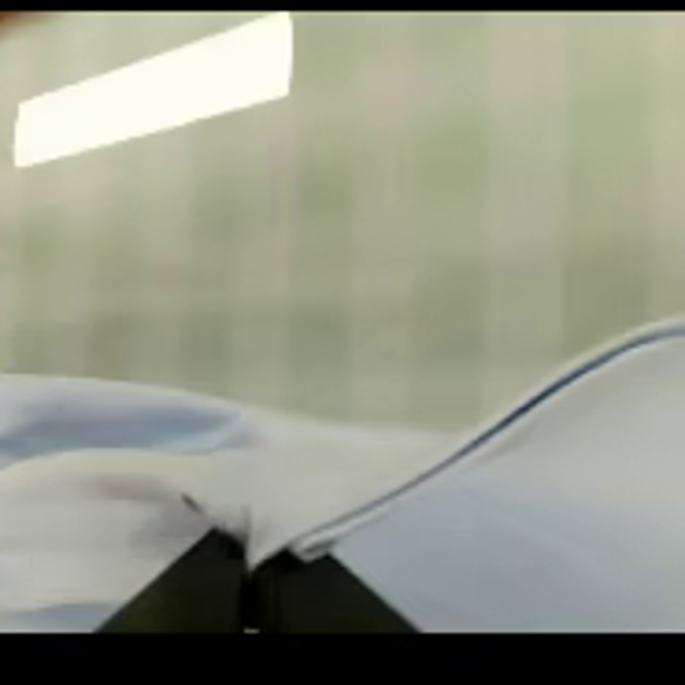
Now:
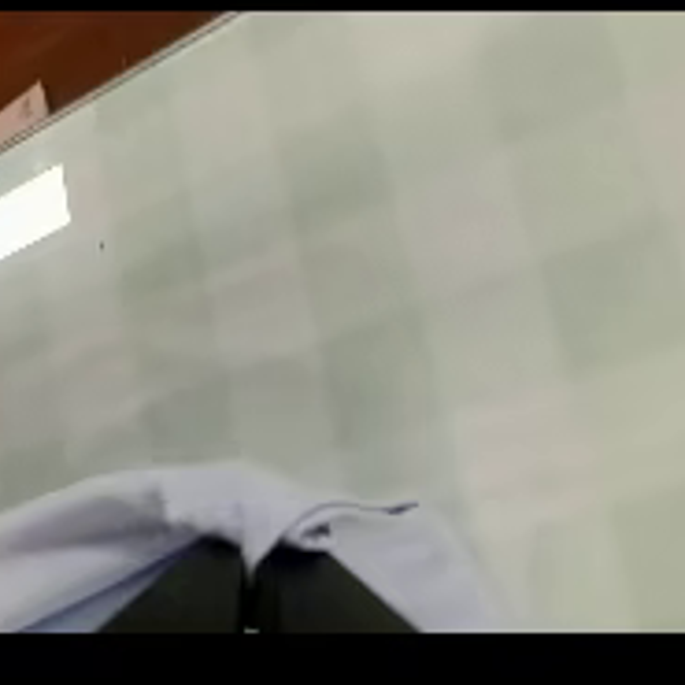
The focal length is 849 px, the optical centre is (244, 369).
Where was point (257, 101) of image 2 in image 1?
out of view
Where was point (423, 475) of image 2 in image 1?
out of view
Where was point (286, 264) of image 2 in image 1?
out of view
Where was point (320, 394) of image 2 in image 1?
out of view
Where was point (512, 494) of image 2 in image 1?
out of view
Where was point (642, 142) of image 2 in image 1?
out of view
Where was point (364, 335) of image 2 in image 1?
out of view
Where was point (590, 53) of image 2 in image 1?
out of view
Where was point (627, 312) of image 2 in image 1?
out of view
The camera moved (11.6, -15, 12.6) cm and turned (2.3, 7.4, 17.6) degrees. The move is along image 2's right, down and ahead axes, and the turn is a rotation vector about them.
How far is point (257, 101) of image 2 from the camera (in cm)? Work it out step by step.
Match in image 1: out of view, so can't triangulate
Estimated depth ≈ 32.9 cm
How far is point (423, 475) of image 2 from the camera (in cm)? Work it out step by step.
Match in image 1: out of view, so can't triangulate
Estimated depth ≈ 27.7 cm
